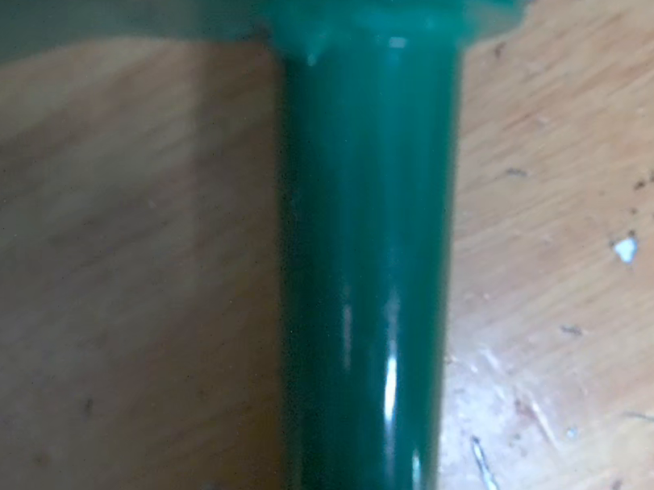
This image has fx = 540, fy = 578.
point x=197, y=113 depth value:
7.3 centimeters.
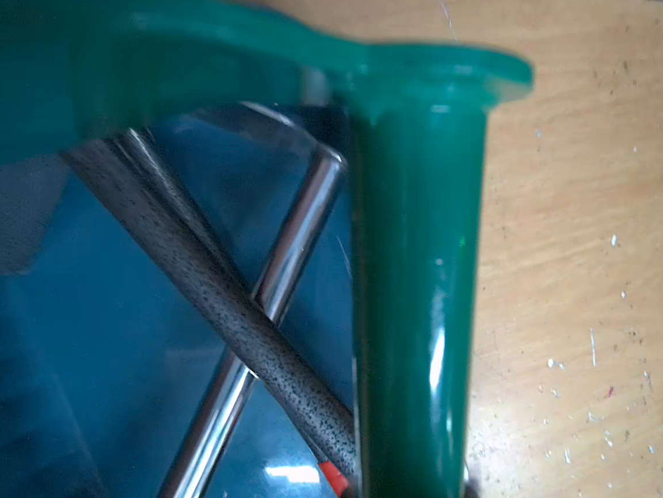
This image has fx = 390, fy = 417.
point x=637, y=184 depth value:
30.3 centimeters.
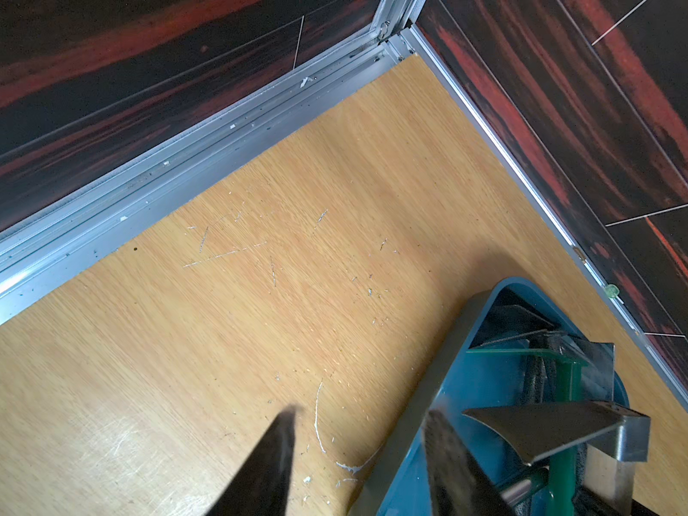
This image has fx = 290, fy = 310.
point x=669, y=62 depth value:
29.9 centimeters.
